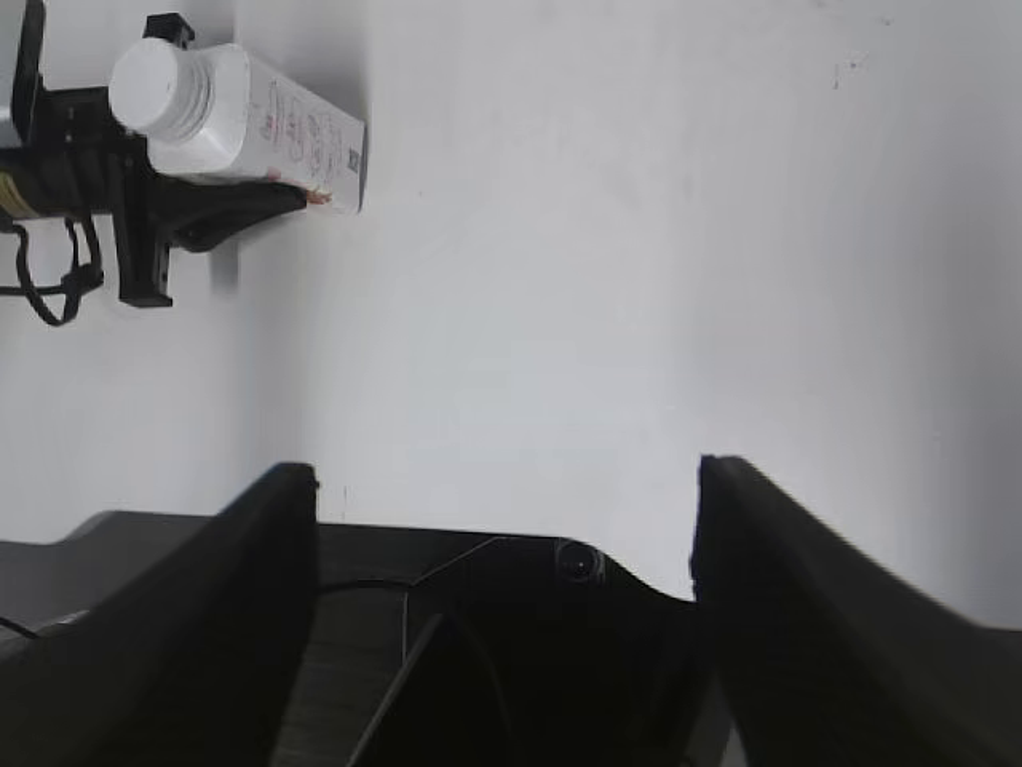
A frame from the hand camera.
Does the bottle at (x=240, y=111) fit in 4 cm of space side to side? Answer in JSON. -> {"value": false}
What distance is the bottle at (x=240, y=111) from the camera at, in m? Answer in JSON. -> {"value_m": 0.337}
